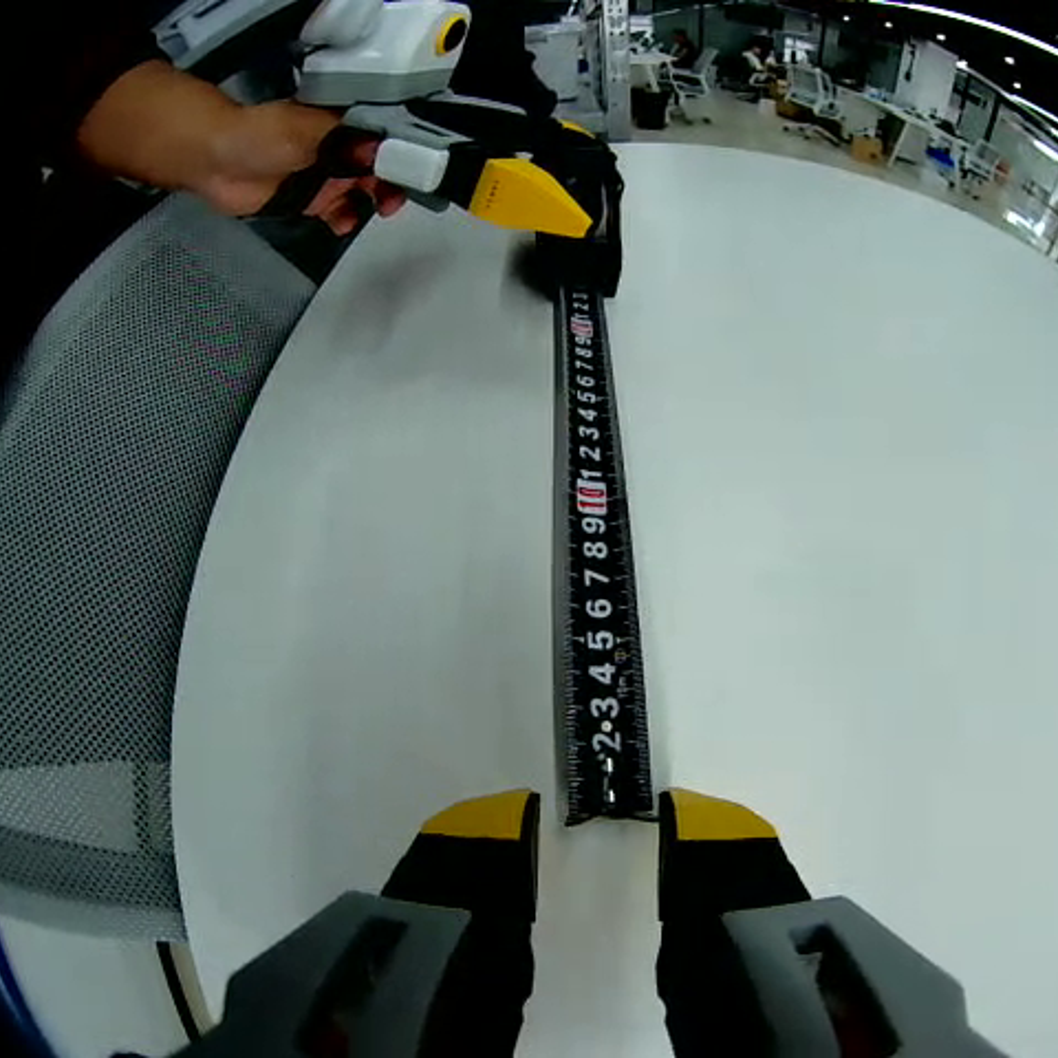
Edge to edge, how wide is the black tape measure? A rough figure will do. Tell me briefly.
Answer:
About 23 mm across.
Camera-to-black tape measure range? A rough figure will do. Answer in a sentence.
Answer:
It's 144 mm away.
